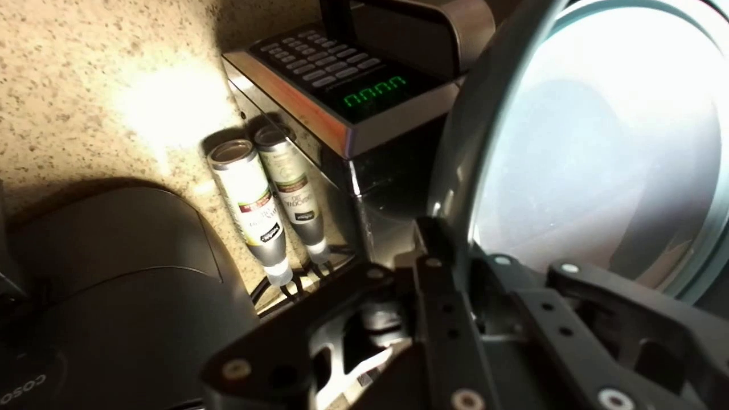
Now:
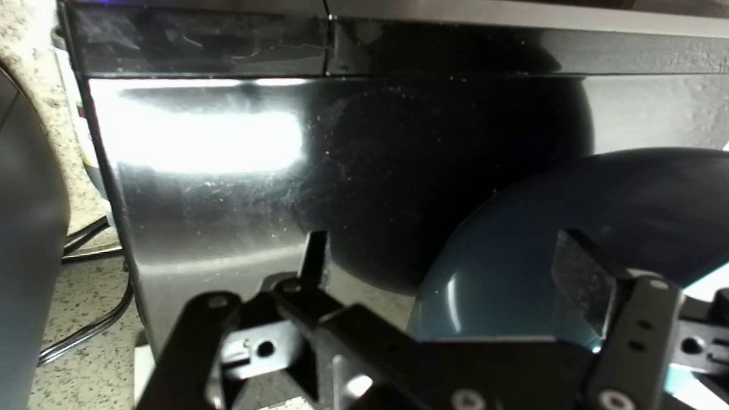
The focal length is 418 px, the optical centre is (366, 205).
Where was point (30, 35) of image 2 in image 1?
[189, 167]
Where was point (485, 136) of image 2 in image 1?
hidden
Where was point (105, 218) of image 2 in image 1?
[263, 282]
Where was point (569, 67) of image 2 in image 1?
hidden
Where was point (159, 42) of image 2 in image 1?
[387, 159]
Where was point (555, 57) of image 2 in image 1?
hidden
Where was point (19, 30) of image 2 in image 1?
[183, 167]
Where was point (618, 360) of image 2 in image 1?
on the gripper
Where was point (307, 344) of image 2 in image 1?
on the gripper
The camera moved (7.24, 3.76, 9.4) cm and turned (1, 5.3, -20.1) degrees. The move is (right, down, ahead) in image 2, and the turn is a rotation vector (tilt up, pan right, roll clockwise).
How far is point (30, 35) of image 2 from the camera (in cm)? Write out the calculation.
Same point in image 1: (189, 167)
Lens distortion: small
Corrected for the turn = (189, 167) rotated by (-1, -5.3, 20.1) degrees = (167, 105)
Parallax in x = 167 - 30 = 137 px
Pixels from centre = 167 - 366 = -199 px
Depth = (focal length * move right - pixels from centre * move ahead) / parallax = (418 * 7.24 - (-199) * 9.4) / 137 = (3026.32 - (-1870.6)) / 137 = 4896.92 / 137 = 35.7 cm
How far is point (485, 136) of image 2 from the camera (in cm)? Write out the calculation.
Same point in image 1: hidden, so can't triangulate
Depth by eye ~ 24.5 cm
